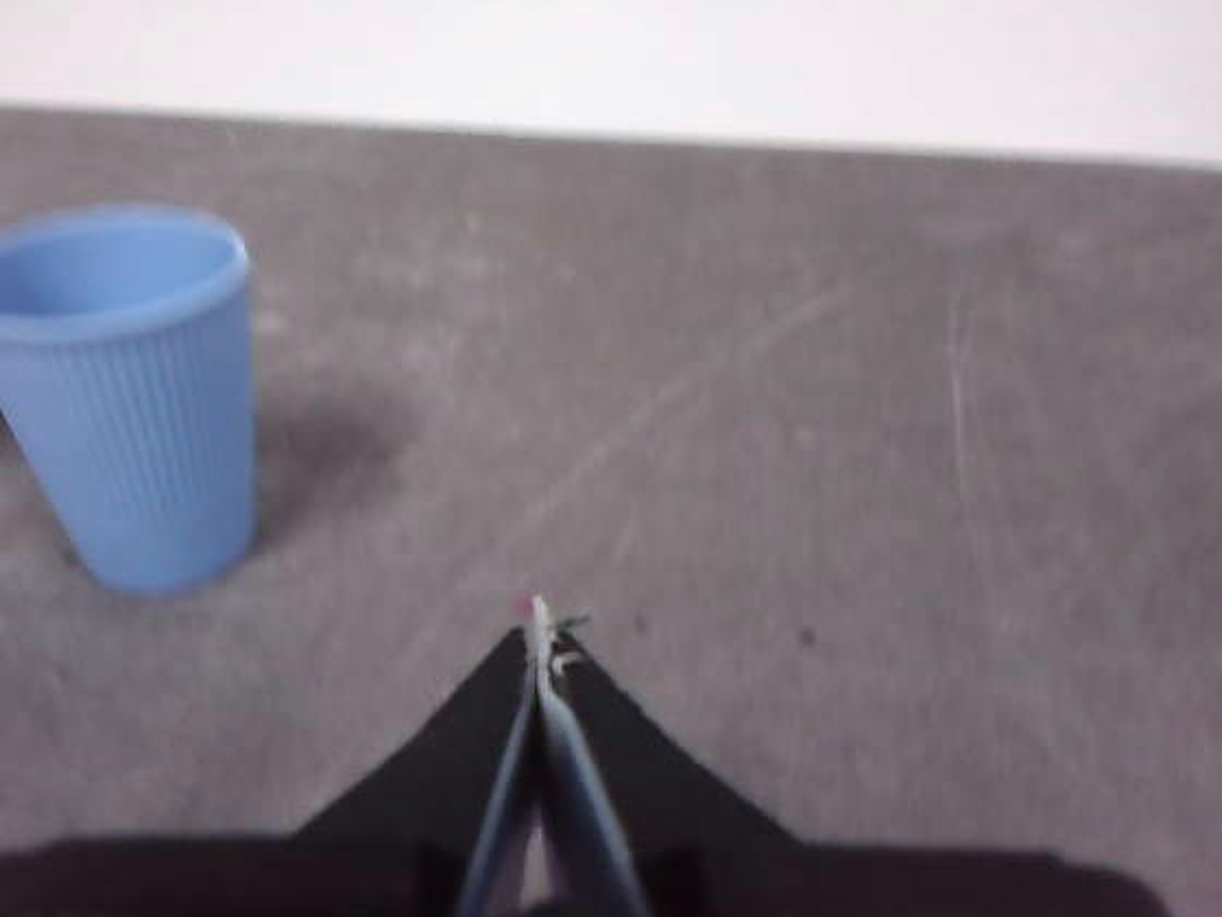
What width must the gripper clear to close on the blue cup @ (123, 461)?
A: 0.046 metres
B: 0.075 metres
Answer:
B
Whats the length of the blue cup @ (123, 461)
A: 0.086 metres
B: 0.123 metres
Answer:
B
